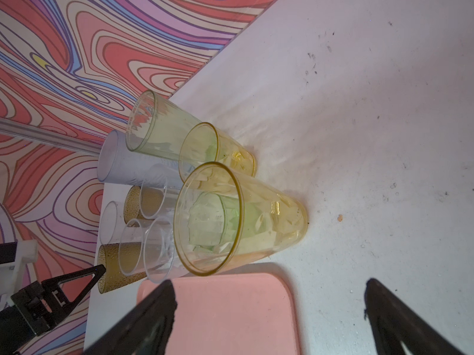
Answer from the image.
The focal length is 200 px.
The lateral shift required before the jaws line up with the salmon-pink plastic tray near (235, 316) is 1.7 in to the left.
The salmon-pink plastic tray lies at roughly 11.3 in from the camera.
